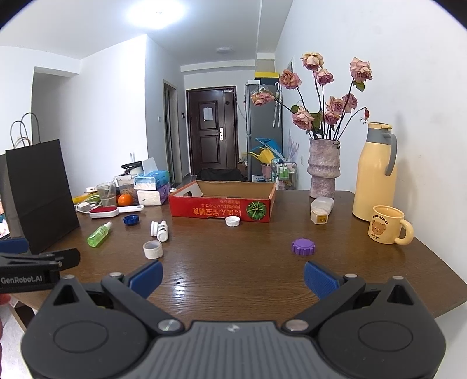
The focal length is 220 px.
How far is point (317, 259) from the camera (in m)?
0.447
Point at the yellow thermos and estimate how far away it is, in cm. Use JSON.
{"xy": [373, 174], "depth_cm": 56.0}
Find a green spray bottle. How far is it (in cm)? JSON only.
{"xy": [99, 234], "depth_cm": 53.8}
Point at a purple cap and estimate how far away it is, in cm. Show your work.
Position in the image: (303, 246)
Edges: (291, 245), (315, 248)
Apparent span = sqrt((315 - 291)^2 + (248 - 245)^2) = 24 px
Physical span: about 5.5 cm
Depth = focal length * physical span / apparent span = 220 * 5.5 / 24 = 50.4 cm
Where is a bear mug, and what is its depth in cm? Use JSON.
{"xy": [386, 224], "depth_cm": 45.4}
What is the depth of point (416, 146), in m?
0.509
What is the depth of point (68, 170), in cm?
303.2
